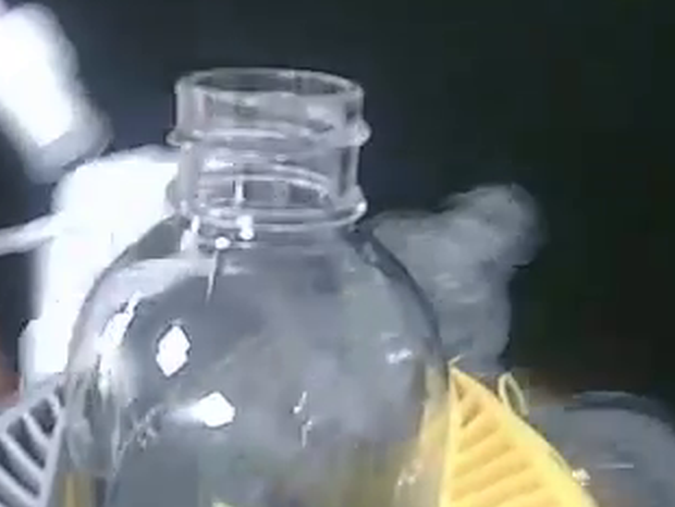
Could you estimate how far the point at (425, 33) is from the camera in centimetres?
34.4

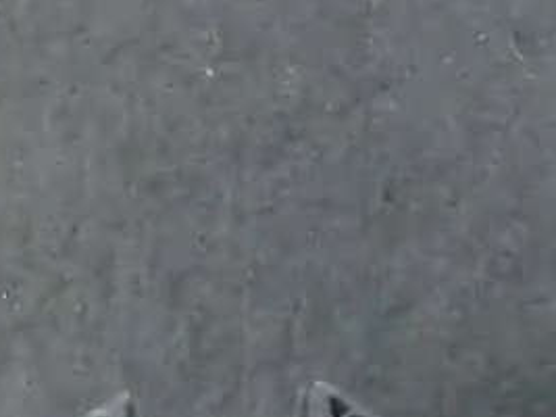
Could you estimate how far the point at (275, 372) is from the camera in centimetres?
19.7

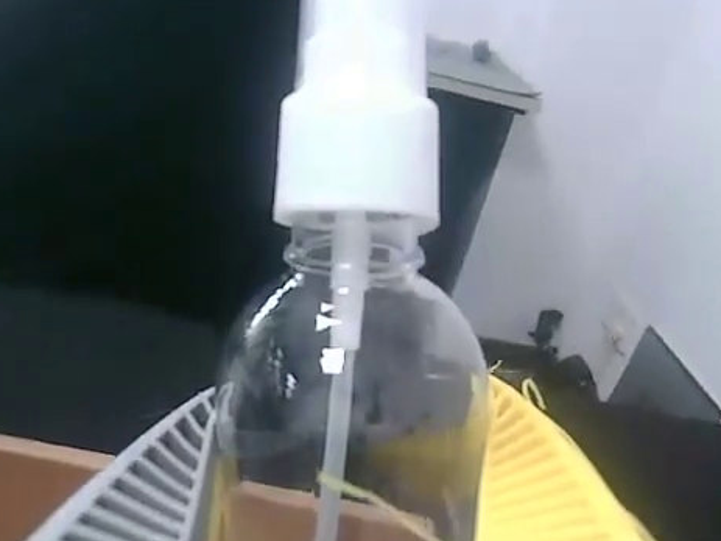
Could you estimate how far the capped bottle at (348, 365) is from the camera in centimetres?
10.0

